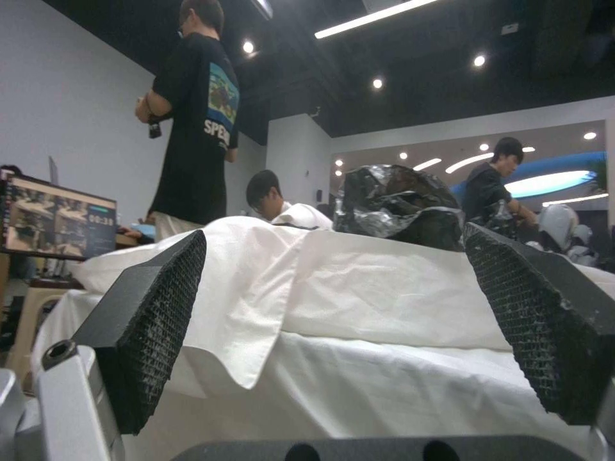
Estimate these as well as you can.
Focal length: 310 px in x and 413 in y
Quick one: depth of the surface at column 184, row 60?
I'd say 123 centimeters.

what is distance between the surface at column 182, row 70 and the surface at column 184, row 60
Roughly 3 centimeters.

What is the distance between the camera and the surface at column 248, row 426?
About 34 centimeters.

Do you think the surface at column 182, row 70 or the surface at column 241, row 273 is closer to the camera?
The surface at column 241, row 273 is closer to the camera.

